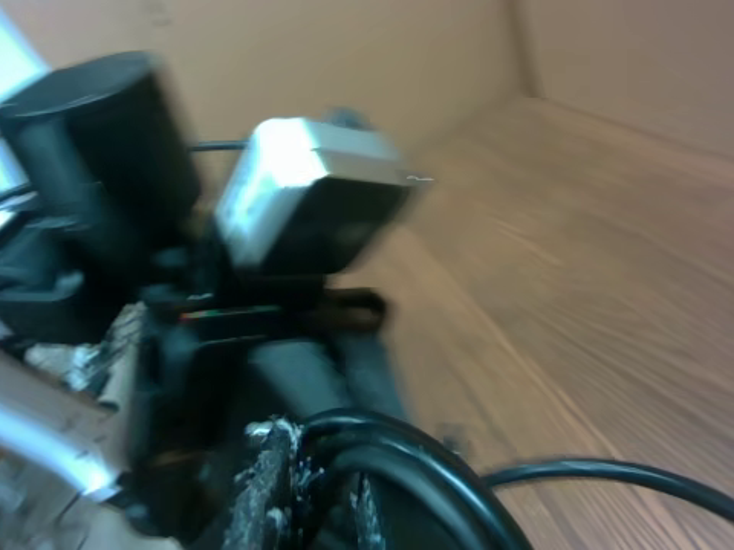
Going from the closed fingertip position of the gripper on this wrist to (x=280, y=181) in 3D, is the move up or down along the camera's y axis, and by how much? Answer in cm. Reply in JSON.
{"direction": "up", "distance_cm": 5.9}

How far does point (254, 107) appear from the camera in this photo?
0.888m

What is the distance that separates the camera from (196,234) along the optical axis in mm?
217

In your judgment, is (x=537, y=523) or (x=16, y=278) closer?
(x=16, y=278)

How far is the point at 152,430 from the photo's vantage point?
0.511 feet

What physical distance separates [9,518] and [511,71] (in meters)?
2.703

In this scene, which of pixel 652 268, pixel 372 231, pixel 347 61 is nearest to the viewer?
pixel 372 231

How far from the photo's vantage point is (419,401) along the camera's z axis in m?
0.579

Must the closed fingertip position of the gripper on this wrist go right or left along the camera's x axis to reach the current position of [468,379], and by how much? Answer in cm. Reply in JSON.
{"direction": "right", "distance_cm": 12.1}

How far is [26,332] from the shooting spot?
0.246m

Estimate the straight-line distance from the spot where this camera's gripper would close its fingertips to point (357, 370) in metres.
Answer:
0.067

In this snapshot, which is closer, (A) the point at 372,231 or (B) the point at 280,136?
(B) the point at 280,136

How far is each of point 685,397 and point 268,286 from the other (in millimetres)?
461

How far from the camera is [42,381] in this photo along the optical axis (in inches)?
16.12

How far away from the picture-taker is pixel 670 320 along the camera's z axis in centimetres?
53.4

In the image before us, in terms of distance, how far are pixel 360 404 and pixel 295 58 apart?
83.8cm

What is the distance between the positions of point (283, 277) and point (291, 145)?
44 mm

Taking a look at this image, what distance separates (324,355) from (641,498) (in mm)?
387

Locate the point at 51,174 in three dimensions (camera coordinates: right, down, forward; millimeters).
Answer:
(-125, -40, 188)

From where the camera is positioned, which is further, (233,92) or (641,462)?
(233,92)

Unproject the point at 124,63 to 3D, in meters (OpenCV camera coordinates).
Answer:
(-0.096, -0.083, 0.189)

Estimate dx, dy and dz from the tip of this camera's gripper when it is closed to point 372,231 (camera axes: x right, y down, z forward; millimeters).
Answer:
(7, -48, 59)

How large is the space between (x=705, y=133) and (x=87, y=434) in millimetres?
810

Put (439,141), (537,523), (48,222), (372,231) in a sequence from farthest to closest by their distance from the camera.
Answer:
(439,141), (537,523), (48,222), (372,231)

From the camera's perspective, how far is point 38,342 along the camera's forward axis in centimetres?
25.1

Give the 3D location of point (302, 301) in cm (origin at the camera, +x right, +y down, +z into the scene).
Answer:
(-2.3, 0.9, 17.3)

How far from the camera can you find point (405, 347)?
2.133 feet
